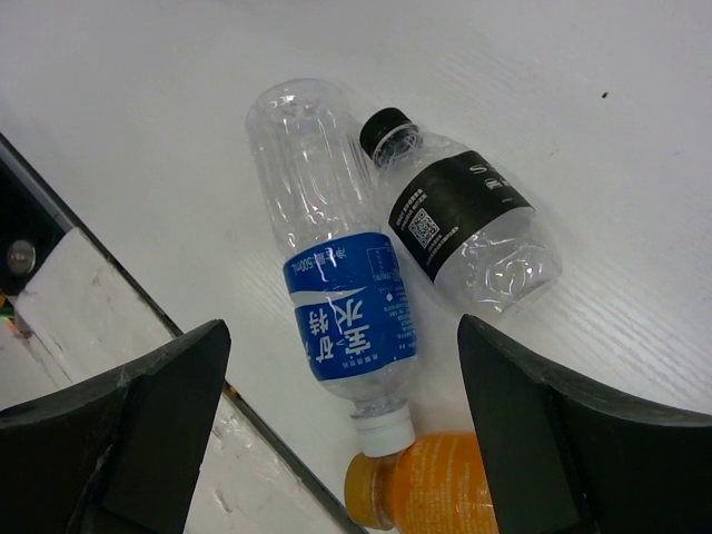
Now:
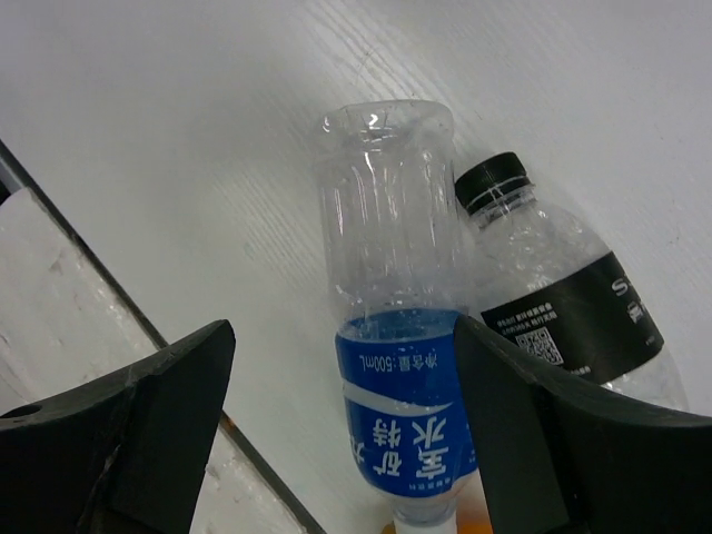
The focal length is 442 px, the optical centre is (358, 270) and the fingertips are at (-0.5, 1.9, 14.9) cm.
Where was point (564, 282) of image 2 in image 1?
[427, 169]
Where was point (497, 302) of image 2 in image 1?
[392, 206]
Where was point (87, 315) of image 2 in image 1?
[117, 314]
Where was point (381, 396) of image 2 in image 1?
[309, 292]
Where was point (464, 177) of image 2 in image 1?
[363, 132]
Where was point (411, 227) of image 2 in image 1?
[322, 168]
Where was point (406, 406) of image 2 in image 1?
[328, 294]
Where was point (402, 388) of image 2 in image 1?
[322, 279]
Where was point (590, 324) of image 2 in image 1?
[451, 194]
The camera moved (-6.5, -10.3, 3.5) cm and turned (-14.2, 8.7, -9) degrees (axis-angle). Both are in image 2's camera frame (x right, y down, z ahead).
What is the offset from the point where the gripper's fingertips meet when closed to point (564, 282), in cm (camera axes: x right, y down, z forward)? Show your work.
Same point in image 1: (427, 169)
Lens distortion: small
Without the rotation = (427, 169) rotated by (14.2, -8.7, 9) degrees = (387, 55)
Shift in y = 55 - 282 = -227 px
Pixels from centre = 55 - 270 = -215 px
Depth = (focal length * move down - pixels from centre * move ahead) / shift = (442 * (-10.3) - (-215) * 3.5) / (-227) = (-4552.6 - (-752.5)) / (-227) = -3800.1 / (-227) = 16.7 cm
Right of the camera = (x - centre x) * depth / focal length = (564 - 358) * 16.7 / 442 = 7.8 cm
Down from the camera = (y - centre y) * depth / focal length = (282 - 270) * 16.7 / 442 = 0.5 cm
Offset = (right, down, depth) - fingertips = (7.8, 0.5, 16.7) - (-0.5, 1.9, 14.9) = (8.3, -1.4, 1.8) cm
Is that point where the fingertips would close? no
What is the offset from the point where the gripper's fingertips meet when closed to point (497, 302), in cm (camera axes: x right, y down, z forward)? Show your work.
Same point in image 1: (392, 206)
Lens distortion: small
Without the rotation = (392, 206) rotated by (14.2, -8.7, 9) degrees = (344, 89)
Shift in y = 89 - 302 = -213 px
Pixels from centre = 89 - 270 = -181 px
Depth = (focal length * move down - pixels from centre * move ahead) / shift = (442 * (-10.3) - (-181) * 3.5) / (-213) = (-4552.6 - (-633.5)) / (-213) = -3919.1 / (-213) = 18.4 cm
Right of the camera = (x - centre x) * depth / focal length = (497 - 358) * 18.4 / 442 = 5.8 cm
Down from the camera = (y - centre y) * depth / focal length = (302 - 270) * 18.4 / 442 = 1.3 cm
Offset = (right, down, depth) - fingertips = (5.8, 1.3, 18.4) - (-0.5, 1.9, 14.9) = (6.3, -0.6, 3.5) cm
Is that point where the fingertips would close? no
